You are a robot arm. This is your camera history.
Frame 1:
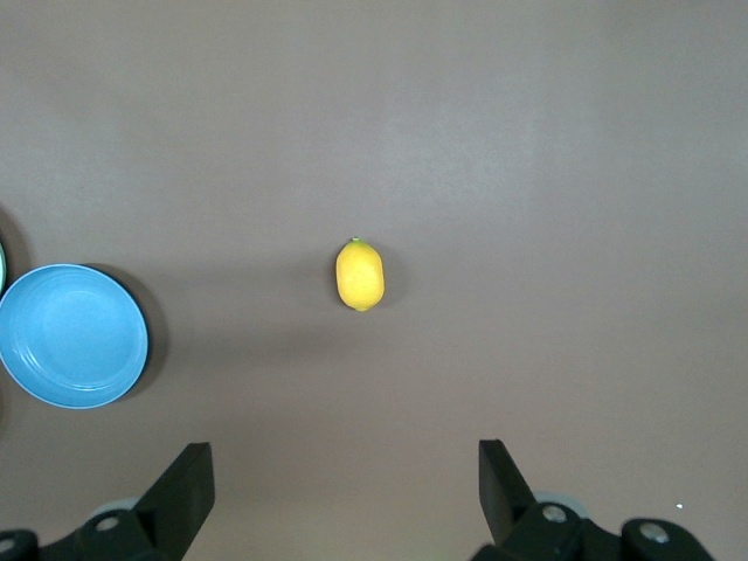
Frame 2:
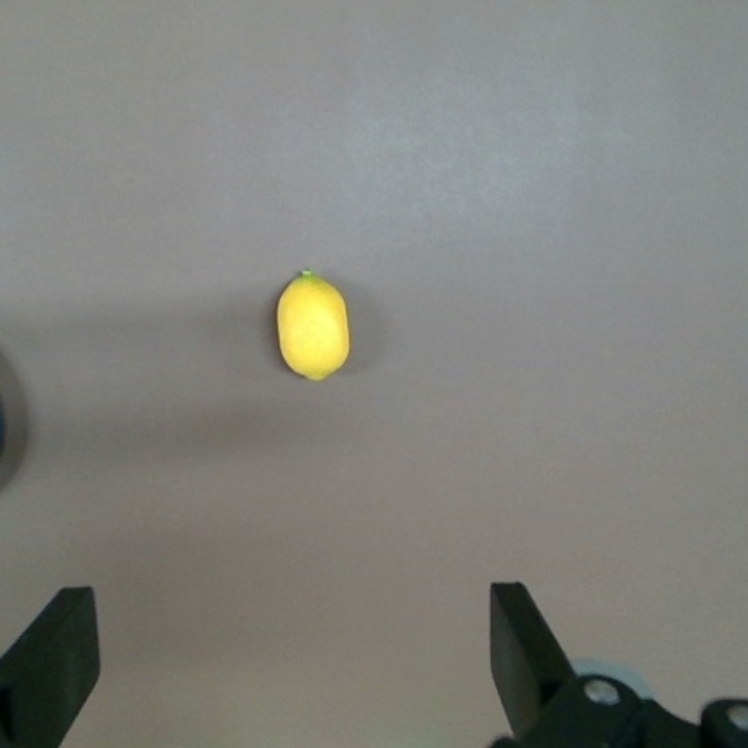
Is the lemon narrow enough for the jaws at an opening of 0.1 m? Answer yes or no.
Yes.
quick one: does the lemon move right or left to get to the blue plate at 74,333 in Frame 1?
Left.
